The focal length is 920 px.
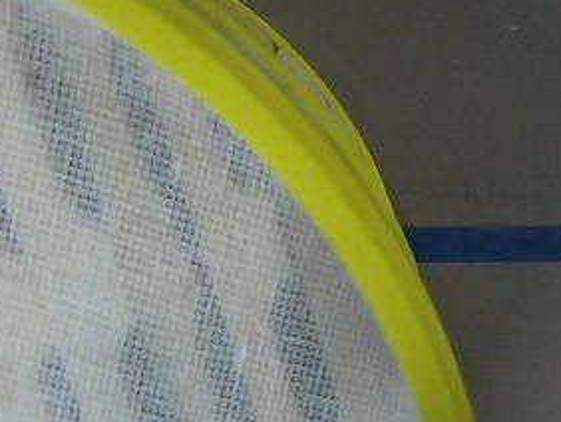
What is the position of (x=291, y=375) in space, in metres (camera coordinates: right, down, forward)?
(0.002, 0.030, 0.169)

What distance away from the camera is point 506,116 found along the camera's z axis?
23.4 centimetres

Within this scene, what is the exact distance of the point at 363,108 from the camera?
235 millimetres

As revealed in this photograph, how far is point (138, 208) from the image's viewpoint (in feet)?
0.542

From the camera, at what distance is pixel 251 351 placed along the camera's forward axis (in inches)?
6.67

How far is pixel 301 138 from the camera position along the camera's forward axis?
12.1 centimetres

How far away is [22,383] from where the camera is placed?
0.177 m

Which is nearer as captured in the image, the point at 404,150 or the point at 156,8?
the point at 156,8

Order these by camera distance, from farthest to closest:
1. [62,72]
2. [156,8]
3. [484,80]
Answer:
[484,80] → [62,72] → [156,8]

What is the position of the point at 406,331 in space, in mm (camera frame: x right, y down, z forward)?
(17, 16, 126)

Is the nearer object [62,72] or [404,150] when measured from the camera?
[62,72]

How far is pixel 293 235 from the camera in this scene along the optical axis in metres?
0.160

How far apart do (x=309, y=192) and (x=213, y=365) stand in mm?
60

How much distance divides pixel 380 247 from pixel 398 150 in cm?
11.7

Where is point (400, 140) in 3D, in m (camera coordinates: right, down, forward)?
(0.031, -0.018, 0.236)

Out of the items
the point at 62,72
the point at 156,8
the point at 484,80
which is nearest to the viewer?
the point at 156,8

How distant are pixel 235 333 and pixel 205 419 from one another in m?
0.018

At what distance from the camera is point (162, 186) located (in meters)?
0.163

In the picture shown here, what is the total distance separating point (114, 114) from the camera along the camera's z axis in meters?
0.160

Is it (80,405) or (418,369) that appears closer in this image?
(418,369)

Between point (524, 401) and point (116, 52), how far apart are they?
15.8 cm

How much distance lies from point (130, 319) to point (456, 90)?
0.107 metres

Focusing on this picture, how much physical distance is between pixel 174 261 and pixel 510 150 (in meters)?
0.108
